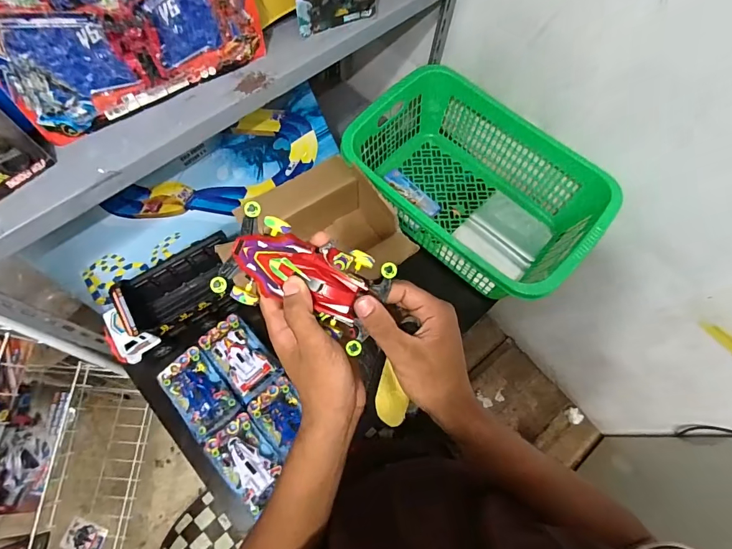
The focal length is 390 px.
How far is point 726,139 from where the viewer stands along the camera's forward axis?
706 millimetres

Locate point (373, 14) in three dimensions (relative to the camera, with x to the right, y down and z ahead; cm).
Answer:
(1.4, -47.3, 71.6)

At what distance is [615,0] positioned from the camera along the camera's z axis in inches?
28.24

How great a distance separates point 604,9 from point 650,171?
0.354 metres

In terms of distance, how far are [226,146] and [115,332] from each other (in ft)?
1.508

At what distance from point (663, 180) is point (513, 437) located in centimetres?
81.7

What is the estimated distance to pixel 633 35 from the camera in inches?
29.12

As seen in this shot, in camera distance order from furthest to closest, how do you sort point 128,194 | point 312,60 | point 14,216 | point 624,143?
point 624,143, point 128,194, point 312,60, point 14,216

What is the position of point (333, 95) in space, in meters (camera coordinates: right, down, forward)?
(-0.111, -0.620, 1.367)

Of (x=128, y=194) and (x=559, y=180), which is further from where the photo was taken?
(x=559, y=180)

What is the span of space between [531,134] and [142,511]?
1.733 meters

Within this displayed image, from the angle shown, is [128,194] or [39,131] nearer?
[39,131]

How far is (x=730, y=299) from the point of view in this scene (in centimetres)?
84.3

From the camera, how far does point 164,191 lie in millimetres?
861

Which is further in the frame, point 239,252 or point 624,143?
point 624,143

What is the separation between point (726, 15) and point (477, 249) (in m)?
0.575

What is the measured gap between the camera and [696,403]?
107.1 centimetres

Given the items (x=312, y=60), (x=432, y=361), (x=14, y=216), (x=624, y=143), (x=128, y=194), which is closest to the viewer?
(x=432, y=361)

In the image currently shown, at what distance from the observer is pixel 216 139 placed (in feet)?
2.906

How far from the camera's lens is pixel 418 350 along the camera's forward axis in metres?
0.325

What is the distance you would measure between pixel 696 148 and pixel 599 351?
756 mm

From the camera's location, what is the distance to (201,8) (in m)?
0.541

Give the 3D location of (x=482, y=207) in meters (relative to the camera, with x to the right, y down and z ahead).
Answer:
(0.302, -0.173, 1.021)
